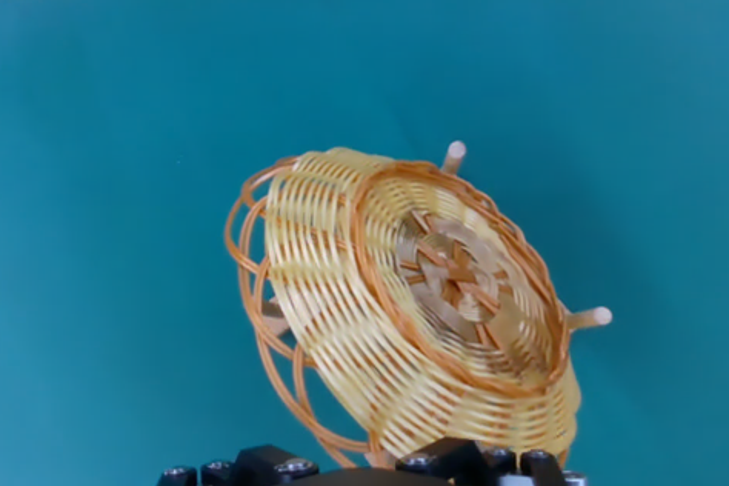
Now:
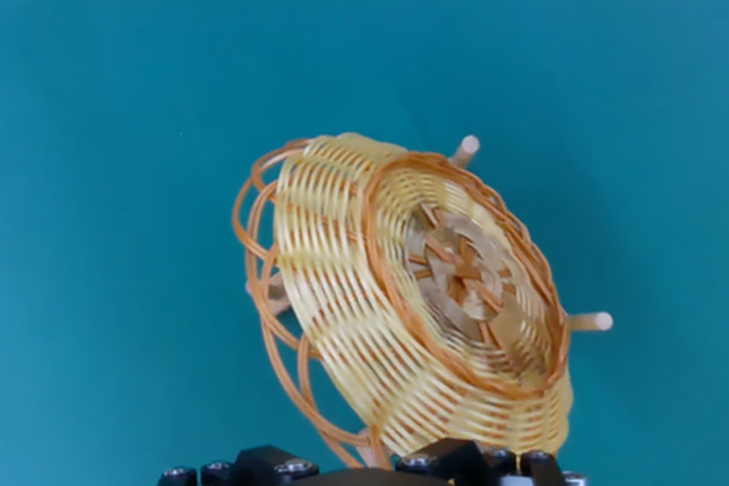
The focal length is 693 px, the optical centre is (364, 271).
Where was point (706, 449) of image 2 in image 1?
[723, 442]
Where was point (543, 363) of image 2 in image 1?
[544, 362]
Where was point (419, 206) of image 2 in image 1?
[409, 214]
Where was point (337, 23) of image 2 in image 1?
[324, 44]
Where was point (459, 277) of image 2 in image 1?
[452, 280]
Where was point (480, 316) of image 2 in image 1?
[476, 317]
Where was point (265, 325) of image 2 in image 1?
[259, 337]
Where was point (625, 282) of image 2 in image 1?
[627, 278]
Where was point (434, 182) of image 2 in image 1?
[424, 189]
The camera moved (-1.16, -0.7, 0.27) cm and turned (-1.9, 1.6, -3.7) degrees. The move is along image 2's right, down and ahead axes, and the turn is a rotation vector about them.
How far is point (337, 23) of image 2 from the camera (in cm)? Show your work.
Same point in image 1: (324, 44)
Lens distortion: small
With the camera's turn undone = (324, 44) rotated by (1.9, -1.6, 3.7) degrees = (320, 15)
Shift in x = 320 - 337 = -17 px
Pixels from centre = 320 - 364 = -44 px
Depth = (focal length · move right - pixels from centre · move ahead) / shift = (693 · (-1.16) - (-44) · 0.27) / (-17) = (-803.88 - (-11.88)) / (-17) = -792 / (-17) = 46.6 cm
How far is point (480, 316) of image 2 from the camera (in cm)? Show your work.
Same point in image 1: (476, 317)
Lens distortion: small
With the camera's turn undone = (476, 317) rotated by (1.9, -1.6, 3.7) degrees = (454, 300)
Shift in x = 454 - 480 = -26 px
Pixels from centre = 454 - 364 = 90 px
Depth = (focal length · move right - pixels from centre · move ahead) / shift = (693 · (-1.16) - 90 · 0.27) / (-26) = (-803.88 - 24.3) / (-26) = -828.18 / (-26) = 31.9 cm
